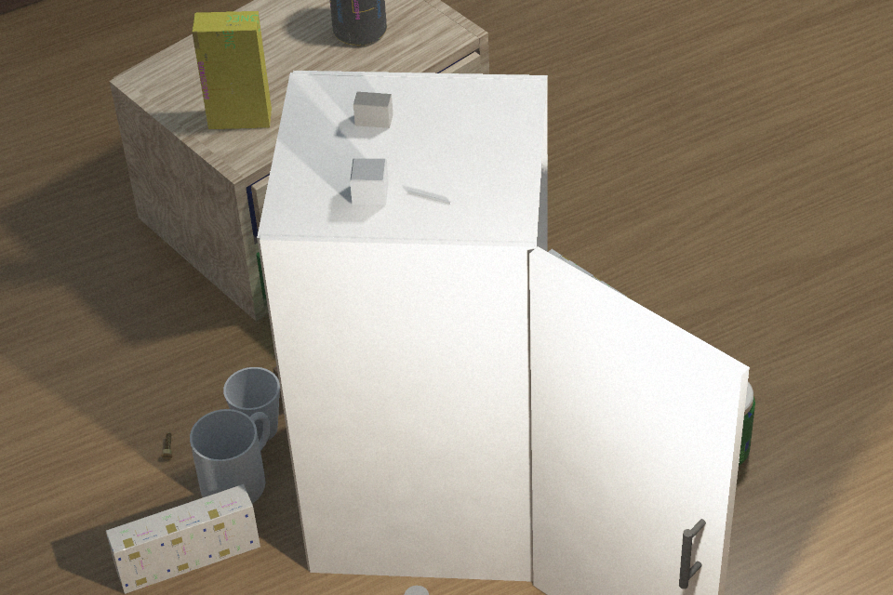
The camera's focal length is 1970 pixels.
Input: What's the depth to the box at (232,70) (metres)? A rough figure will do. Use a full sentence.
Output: The camera's distance to the box at (232,70) comes out to 2.7 metres.
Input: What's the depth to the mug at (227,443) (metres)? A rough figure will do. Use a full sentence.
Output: The camera's distance to the mug at (227,443) comes out to 2.7 metres.
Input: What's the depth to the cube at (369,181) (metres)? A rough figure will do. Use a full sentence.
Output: The camera's distance to the cube at (369,181) comes out to 2.2 metres.
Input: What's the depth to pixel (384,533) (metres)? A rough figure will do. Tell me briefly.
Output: The camera's distance to pixel (384,533) comes out to 2.6 metres.
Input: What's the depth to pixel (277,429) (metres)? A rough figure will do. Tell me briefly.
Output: The camera's distance to pixel (277,429) comes out to 2.8 metres.
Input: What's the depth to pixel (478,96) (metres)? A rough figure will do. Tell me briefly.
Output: The camera's distance to pixel (478,96) comes out to 2.3 metres.
